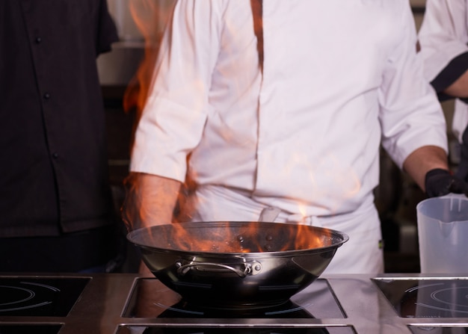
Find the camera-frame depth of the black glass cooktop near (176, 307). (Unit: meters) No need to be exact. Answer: I'd say 1.72 m.
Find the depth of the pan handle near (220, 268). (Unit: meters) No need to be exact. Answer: I'd say 1.61 m.
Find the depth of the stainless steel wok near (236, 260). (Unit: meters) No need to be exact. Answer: I'd say 1.61 m.
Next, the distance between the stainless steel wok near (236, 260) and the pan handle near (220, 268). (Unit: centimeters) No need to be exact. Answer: My estimate is 3 cm.
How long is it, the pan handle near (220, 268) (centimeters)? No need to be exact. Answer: I'd guess 13 cm.
